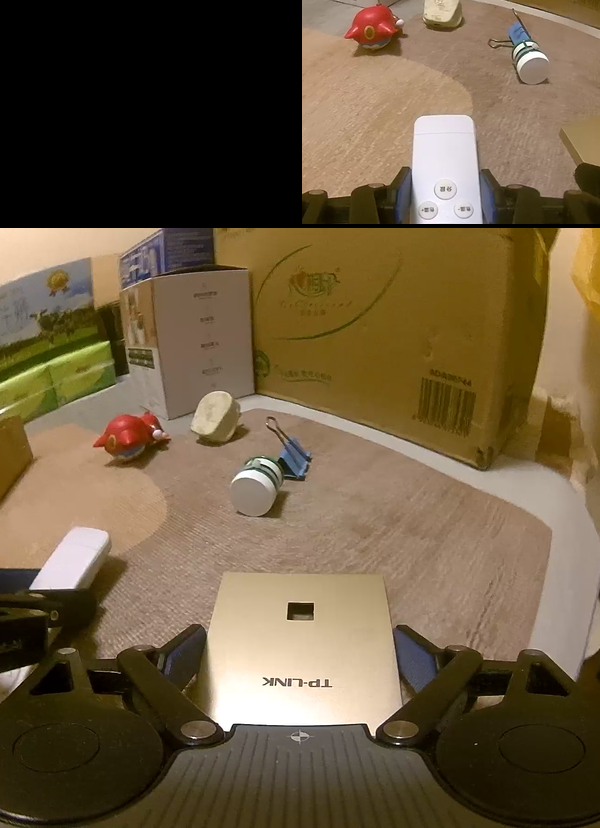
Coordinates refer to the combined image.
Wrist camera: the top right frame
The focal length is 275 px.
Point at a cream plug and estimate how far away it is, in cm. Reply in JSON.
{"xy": [440, 7], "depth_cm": 30.2}
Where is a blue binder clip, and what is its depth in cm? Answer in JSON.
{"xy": [518, 32], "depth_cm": 28.9}
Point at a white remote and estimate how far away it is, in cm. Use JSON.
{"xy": [443, 147], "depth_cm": 15.7}
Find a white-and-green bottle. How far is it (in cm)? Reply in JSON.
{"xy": [531, 58], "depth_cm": 23.0}
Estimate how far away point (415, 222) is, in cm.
12.5
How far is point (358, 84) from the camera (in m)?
0.237
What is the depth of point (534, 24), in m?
0.335
